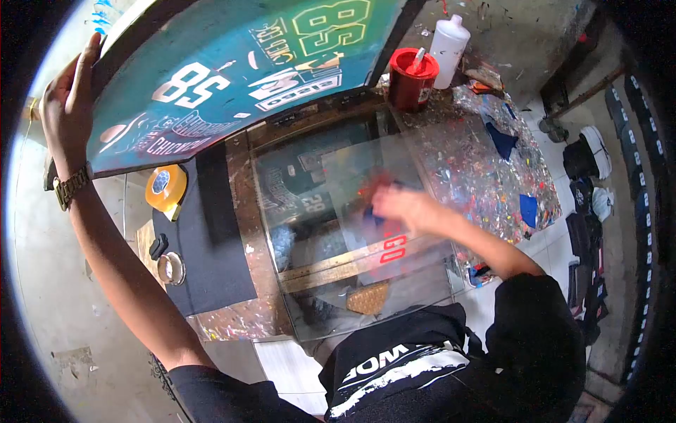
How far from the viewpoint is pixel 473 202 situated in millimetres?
443

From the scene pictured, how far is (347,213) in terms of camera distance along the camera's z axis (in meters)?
0.47

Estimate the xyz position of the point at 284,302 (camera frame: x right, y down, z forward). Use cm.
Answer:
(-13.1, 20.0, 46.0)

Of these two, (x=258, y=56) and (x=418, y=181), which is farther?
(x=418, y=181)

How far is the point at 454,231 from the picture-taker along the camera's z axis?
380mm

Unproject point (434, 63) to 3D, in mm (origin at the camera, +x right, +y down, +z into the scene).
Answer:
(209, -340, 367)

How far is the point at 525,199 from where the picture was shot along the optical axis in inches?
16.53

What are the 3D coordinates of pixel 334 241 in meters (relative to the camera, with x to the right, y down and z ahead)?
(-0.015, 0.056, 0.465)

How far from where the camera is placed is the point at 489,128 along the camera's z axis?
1.523ft

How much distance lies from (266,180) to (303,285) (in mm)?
394

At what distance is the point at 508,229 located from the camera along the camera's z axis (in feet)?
1.37

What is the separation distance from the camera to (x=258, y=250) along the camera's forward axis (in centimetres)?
48.7

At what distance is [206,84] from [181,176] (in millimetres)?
450

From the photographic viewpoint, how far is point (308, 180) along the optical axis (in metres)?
0.73

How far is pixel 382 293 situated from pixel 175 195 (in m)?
0.68

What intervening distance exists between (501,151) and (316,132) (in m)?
0.53

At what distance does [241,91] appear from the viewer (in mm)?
263

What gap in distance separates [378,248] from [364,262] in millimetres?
44

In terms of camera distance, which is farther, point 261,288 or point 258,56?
point 261,288

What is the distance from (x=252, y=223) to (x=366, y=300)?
394 millimetres
